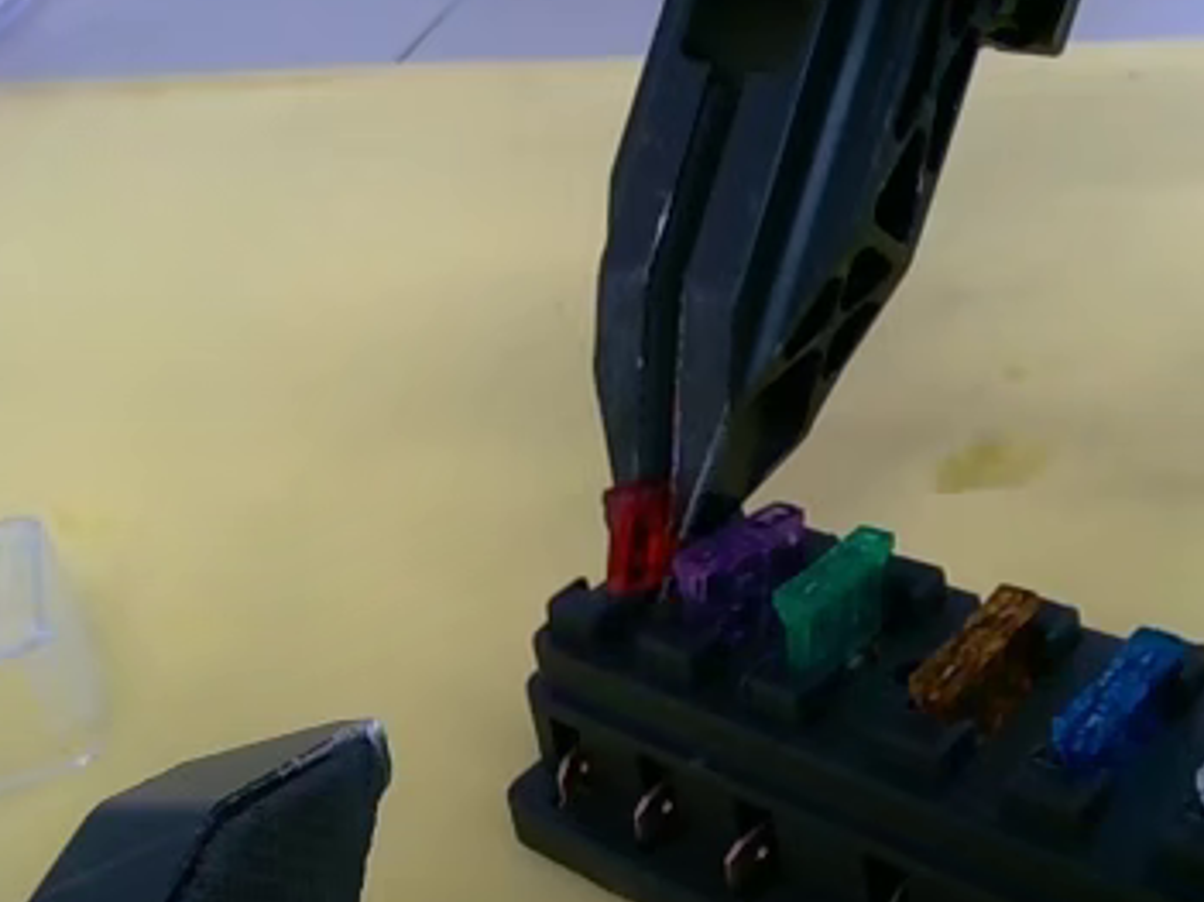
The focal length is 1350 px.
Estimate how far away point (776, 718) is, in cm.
15.1
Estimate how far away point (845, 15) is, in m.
0.14
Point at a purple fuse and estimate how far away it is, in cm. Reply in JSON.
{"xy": [728, 574], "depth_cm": 15.9}
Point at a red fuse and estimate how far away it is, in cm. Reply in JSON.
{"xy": [636, 505], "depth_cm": 16.6}
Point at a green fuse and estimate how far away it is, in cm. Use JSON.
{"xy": [828, 605], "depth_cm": 15.2}
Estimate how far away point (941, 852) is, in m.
0.14
